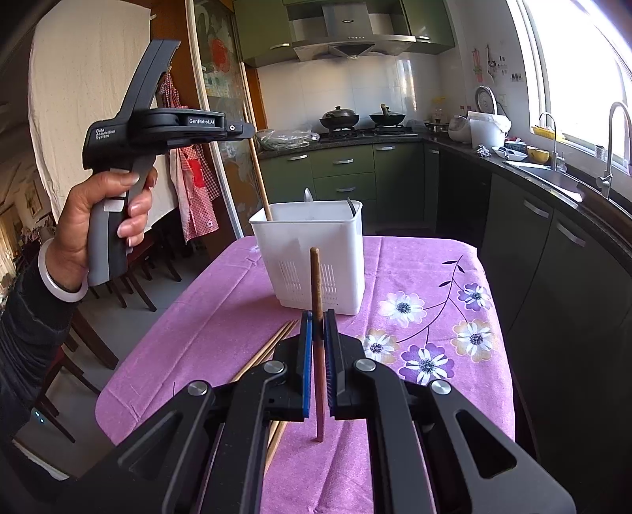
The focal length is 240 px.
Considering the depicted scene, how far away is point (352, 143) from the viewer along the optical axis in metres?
1.61

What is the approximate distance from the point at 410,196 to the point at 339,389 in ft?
6.46

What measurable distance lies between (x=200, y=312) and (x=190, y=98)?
1.24 m

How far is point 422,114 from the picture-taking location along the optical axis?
1.86 m

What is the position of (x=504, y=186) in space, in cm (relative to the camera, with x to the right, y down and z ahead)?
(76.2, -29.8, 72.1)

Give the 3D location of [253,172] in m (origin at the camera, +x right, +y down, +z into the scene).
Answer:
(-0.462, -0.668, 1.733)

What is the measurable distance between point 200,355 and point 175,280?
6.254ft

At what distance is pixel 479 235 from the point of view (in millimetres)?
1023

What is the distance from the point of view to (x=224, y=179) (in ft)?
4.07

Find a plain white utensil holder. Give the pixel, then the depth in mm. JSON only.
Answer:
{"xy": [343, 258], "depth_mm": 297}

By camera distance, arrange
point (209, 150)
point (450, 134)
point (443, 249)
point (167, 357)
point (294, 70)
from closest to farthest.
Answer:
point (167, 357) < point (443, 249) < point (209, 150) < point (450, 134) < point (294, 70)

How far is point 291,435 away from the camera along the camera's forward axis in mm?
218

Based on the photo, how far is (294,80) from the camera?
1.78 metres

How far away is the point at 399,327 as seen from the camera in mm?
323

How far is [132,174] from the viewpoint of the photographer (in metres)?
0.15

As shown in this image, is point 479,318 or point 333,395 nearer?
point 333,395

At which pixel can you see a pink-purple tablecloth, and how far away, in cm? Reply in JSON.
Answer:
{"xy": [221, 316], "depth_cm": 40.2}

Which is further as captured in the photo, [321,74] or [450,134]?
[321,74]

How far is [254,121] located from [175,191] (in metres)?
0.98

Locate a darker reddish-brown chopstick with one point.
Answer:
[317, 341]
